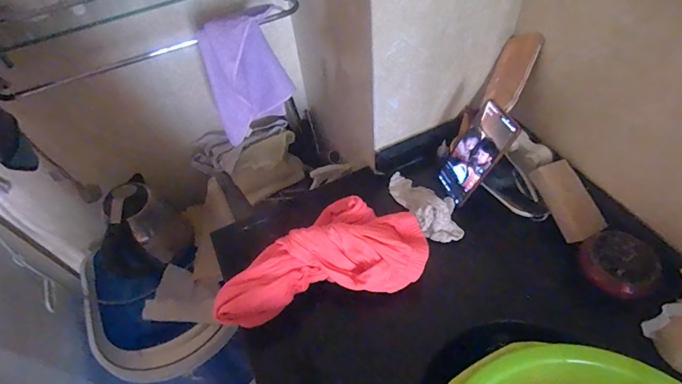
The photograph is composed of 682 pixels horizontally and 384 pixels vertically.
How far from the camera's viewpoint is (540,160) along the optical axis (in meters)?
0.599

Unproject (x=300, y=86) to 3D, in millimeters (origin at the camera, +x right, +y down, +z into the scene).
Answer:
(-100, -261, 943)

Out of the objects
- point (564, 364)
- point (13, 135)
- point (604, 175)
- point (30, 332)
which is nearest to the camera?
point (564, 364)

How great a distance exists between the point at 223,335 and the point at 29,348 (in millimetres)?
414

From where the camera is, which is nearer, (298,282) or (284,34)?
(298,282)

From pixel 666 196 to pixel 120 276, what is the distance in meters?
1.021

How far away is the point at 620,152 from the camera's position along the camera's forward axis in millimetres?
501

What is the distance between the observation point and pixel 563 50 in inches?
21.00

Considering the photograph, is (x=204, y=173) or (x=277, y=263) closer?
(x=277, y=263)

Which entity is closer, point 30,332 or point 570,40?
point 570,40

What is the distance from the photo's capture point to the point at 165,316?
0.816 m

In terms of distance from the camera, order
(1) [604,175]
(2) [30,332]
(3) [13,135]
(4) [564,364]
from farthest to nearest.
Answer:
(2) [30,332] > (3) [13,135] > (1) [604,175] > (4) [564,364]

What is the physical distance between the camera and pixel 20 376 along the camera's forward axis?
81.5cm

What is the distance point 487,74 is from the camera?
0.641 metres

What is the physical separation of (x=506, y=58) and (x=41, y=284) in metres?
1.024

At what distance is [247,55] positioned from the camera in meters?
0.655

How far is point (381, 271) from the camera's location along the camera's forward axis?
50.0cm

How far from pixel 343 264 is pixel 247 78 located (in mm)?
373

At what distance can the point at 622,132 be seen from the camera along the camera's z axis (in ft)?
1.625

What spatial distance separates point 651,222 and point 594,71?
0.208 m

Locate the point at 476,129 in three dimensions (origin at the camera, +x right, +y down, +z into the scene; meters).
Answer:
(0.209, -0.096, 0.588)

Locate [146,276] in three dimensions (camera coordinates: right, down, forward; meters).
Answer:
(-0.447, 0.193, 0.877)

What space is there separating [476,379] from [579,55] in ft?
1.448
